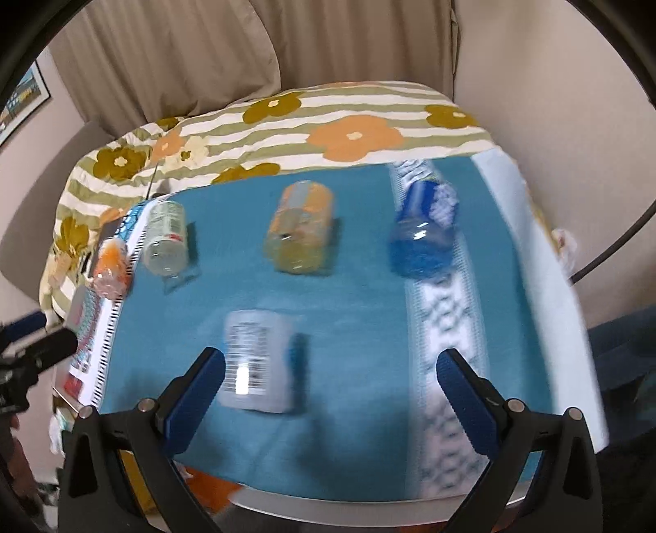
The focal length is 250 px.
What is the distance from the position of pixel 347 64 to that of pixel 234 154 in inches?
32.70

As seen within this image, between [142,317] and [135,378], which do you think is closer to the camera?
[135,378]

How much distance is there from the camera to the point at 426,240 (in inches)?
7.84

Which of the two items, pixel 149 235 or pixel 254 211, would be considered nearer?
pixel 149 235

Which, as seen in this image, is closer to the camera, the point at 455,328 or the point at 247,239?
the point at 455,328

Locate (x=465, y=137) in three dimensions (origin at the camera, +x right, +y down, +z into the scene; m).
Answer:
(0.421, -0.436, 0.603)

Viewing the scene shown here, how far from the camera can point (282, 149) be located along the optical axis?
0.711 metres

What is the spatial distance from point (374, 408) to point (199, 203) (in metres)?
0.375

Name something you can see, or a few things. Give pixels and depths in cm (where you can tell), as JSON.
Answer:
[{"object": "teal cloth", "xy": [353, 312], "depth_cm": 23.8}, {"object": "small orange cup", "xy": [111, 267]}, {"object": "blue cup", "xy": [424, 230], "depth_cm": 20.0}, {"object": "orange-and-yellow cup", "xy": [299, 234], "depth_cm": 22.0}, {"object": "pale green cup", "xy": [166, 238], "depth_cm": 25.2}]

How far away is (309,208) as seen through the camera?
23.5cm

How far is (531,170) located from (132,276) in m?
1.110

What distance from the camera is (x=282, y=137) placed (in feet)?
2.438

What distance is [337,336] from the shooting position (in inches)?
9.00

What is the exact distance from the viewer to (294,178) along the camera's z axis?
1.135ft

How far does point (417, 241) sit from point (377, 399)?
0.140 metres

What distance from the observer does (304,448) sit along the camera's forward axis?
18.1 centimetres

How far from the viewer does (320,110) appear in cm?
79.2

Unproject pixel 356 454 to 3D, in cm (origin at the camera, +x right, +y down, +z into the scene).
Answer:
(2.3, 14.8, 17.4)
